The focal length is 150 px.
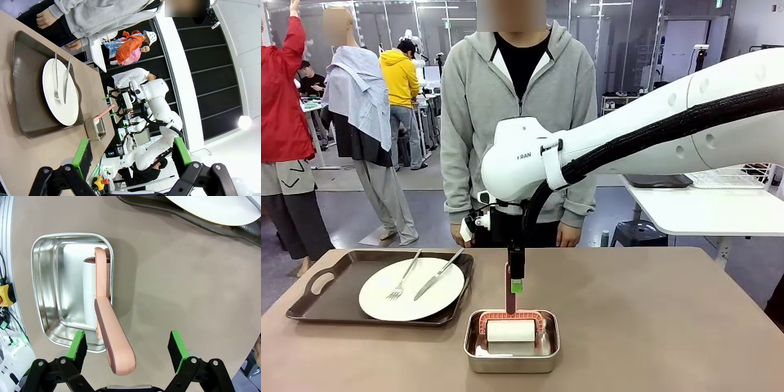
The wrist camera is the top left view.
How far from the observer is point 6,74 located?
0.263m

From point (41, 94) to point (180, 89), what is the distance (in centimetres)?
454.7

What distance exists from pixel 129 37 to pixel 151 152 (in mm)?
1733

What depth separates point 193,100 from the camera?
4533 millimetres

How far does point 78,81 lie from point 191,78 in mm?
4441

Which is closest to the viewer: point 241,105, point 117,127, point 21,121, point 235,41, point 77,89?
point 21,121

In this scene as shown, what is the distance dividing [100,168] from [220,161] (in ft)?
12.985

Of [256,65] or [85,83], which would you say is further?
[256,65]

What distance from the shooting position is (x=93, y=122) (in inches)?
26.84

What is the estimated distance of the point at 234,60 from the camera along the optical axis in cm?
426.7

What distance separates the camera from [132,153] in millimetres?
1197

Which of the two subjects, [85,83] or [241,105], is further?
[241,105]

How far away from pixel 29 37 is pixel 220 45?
568.6 cm

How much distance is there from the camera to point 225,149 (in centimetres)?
388.6

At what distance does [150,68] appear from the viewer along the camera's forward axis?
4682 mm

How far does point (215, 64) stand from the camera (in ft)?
14.574

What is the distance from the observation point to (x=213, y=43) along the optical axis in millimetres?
4413

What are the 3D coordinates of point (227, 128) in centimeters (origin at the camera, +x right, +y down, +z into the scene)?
(354.5, 100.8, 453.2)

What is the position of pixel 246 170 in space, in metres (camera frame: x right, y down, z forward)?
(3.008, 1.805, 2.673)

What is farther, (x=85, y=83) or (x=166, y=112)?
(x=85, y=83)

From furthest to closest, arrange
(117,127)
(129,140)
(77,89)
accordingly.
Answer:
(129,140)
(117,127)
(77,89)

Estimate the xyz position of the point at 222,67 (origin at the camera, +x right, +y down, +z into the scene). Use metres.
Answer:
(3.267, -1.135, 4.429)

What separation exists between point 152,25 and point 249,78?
12.419 feet
